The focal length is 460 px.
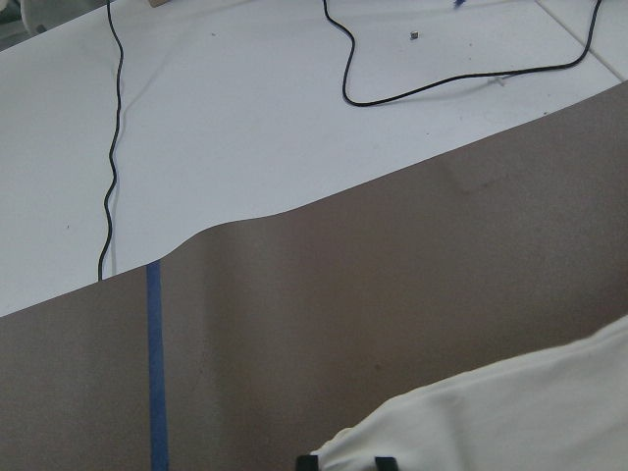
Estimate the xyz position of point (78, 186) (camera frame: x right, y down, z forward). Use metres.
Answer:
(-0.283, -0.061, 0.547)

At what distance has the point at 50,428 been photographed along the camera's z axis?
26.1cm

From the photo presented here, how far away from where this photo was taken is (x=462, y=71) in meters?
0.48

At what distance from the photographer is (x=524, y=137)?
0.28m

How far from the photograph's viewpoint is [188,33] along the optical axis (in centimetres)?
67.3

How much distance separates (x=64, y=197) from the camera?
0.54 m

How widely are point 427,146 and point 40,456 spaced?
0.38 meters

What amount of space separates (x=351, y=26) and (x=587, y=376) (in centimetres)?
50.3

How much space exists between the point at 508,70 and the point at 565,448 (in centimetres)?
38.5

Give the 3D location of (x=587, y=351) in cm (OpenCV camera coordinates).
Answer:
(12.3, 5.1, 20.6)

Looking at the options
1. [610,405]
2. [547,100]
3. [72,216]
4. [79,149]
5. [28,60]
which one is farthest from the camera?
[28,60]

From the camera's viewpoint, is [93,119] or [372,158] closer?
[372,158]

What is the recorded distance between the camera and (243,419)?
0.23 metres

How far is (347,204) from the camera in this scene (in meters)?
0.29

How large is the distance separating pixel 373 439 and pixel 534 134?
202 mm

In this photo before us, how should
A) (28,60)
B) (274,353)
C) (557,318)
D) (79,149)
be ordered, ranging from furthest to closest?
1. (28,60)
2. (79,149)
3. (274,353)
4. (557,318)

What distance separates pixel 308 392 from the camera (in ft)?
0.76

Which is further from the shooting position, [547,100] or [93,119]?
[93,119]

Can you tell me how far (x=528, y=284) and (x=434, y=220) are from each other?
0.203ft

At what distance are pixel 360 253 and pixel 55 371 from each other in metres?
0.20

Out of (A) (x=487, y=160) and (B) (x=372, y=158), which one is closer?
(A) (x=487, y=160)

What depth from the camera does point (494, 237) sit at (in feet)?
0.82

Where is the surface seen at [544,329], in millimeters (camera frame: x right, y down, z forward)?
(109, 43, 216)
